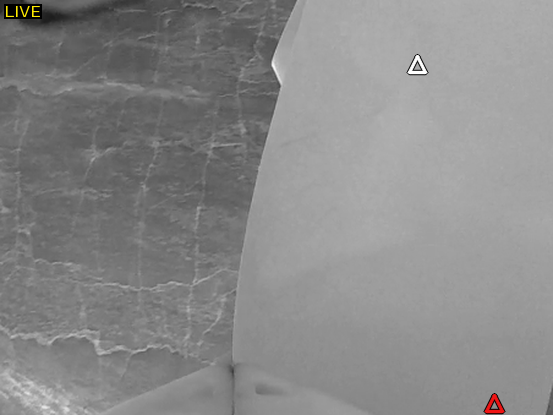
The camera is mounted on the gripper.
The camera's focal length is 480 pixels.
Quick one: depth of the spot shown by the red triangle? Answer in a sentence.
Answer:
The spot shown by the red triangle is at a depth of 5.0 in.
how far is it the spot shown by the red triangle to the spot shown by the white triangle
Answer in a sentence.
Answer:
The segment joining the spot shown by the red triangle and the spot shown by the white triangle has a length of 3.8 in.
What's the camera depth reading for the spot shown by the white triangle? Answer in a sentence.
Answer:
From the look of it, the spot shown by the white triangle is 5.8 in from the camera.
